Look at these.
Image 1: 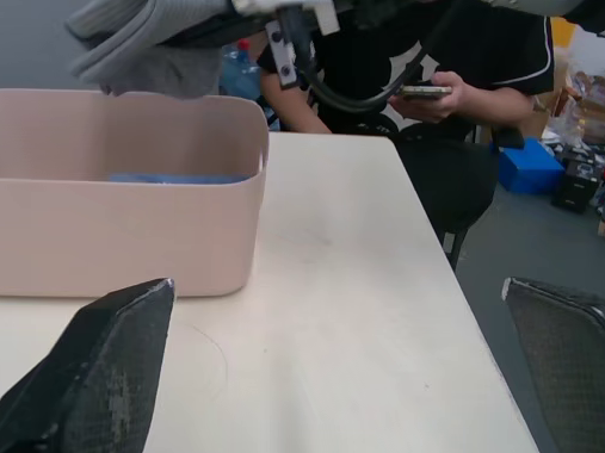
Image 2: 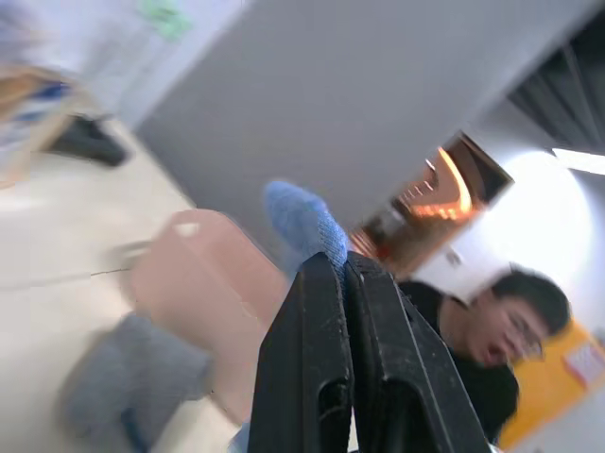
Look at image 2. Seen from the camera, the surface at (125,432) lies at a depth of 0.261 metres.
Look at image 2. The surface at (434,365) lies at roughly 0.062 metres from the camera.
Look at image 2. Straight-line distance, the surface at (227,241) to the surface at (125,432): 0.287 metres.
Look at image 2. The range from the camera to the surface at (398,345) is 0.062 metres.
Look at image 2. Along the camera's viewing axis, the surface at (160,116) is 0.875 metres out.
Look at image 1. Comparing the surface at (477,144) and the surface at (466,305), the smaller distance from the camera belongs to the surface at (466,305).
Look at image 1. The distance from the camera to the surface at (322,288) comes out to 0.344 metres.
